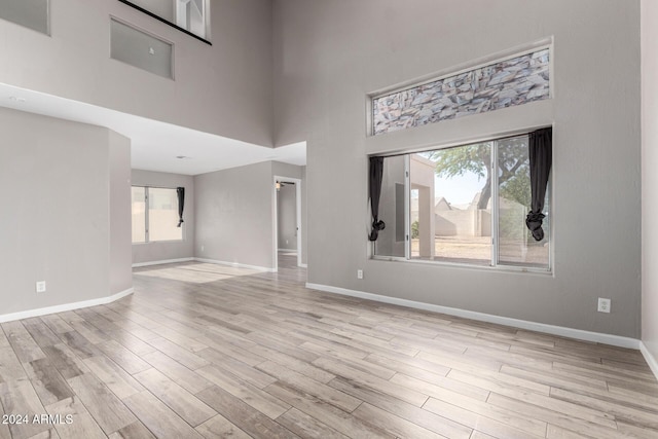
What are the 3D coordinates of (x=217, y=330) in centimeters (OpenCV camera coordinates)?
(-122, 121, 333)

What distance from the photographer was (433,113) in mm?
4031

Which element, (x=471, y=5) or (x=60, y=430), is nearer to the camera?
(x=60, y=430)

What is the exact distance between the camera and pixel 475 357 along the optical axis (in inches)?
105

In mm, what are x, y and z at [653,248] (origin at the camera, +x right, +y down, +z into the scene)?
(2606, 231, 2457)

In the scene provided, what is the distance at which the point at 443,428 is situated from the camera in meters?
1.77

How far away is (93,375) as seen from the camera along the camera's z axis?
237 centimetres

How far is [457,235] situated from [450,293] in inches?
29.1

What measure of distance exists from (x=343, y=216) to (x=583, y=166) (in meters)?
2.96

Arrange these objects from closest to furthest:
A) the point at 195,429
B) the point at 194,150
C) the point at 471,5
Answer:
the point at 195,429 → the point at 471,5 → the point at 194,150

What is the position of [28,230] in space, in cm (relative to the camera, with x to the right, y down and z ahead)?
(-378, 14, 385)

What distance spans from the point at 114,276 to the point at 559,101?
6.23 m

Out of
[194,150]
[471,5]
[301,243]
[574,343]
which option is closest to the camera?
[574,343]

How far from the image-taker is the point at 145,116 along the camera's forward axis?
4031mm

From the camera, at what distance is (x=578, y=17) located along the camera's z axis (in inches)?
119

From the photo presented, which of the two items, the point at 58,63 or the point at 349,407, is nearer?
the point at 349,407

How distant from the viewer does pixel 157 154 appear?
6359 millimetres

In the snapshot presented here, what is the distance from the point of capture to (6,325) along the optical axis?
3549mm

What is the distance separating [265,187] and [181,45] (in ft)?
11.2

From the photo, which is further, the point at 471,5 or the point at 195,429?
the point at 471,5

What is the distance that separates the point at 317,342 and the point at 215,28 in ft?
16.3

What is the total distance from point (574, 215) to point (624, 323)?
3.51 feet

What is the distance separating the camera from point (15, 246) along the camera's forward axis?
376cm
